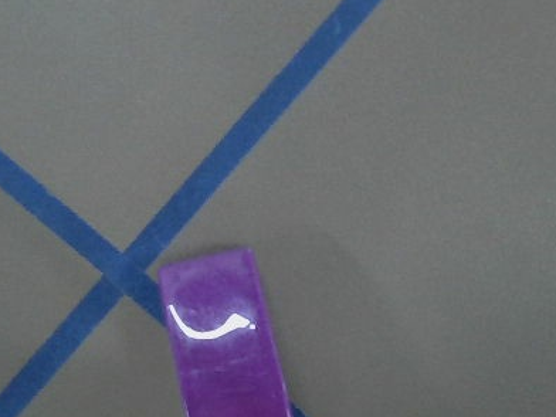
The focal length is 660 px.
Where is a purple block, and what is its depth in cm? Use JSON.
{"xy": [214, 311], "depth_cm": 20.2}
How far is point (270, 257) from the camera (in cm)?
22.6
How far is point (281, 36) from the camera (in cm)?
22.0
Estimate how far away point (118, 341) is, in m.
0.230
